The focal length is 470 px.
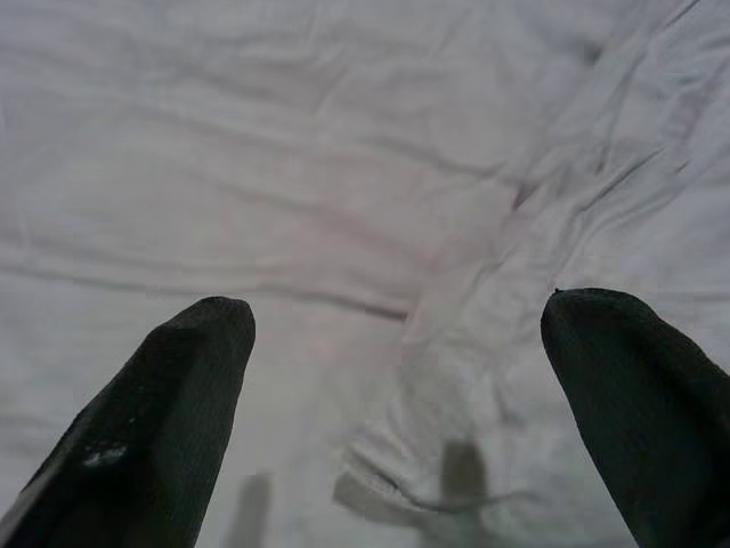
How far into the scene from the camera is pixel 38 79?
313mm

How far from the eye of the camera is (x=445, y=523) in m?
0.168

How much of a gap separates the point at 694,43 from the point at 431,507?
0.292 m

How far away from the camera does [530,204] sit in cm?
25.1

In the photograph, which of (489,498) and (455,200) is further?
(455,200)

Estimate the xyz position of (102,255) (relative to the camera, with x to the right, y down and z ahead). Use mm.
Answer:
(-147, -11, 253)

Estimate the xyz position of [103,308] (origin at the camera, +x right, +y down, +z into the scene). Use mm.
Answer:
(-138, 18, 239)

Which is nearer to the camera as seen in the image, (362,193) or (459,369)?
(459,369)

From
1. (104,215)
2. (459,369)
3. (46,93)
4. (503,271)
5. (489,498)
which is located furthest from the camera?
(46,93)

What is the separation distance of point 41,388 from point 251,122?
19.0 cm

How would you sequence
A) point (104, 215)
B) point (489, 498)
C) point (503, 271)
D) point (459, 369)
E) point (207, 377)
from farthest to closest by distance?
1. point (104, 215)
2. point (503, 271)
3. point (459, 369)
4. point (489, 498)
5. point (207, 377)

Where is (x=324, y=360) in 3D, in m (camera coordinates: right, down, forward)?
(-0.021, 0.042, 0.224)

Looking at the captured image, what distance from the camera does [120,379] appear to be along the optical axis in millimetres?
66

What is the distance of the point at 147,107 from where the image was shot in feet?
0.993

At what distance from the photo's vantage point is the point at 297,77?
31.8cm

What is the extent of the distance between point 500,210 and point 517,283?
0.056m

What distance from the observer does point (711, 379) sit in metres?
0.064

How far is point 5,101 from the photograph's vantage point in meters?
0.303

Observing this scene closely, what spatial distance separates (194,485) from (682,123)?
292 millimetres

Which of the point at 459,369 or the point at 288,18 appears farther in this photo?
the point at 288,18

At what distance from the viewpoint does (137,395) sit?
6.2 cm

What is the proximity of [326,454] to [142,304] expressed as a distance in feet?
0.410

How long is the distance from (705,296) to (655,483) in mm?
166
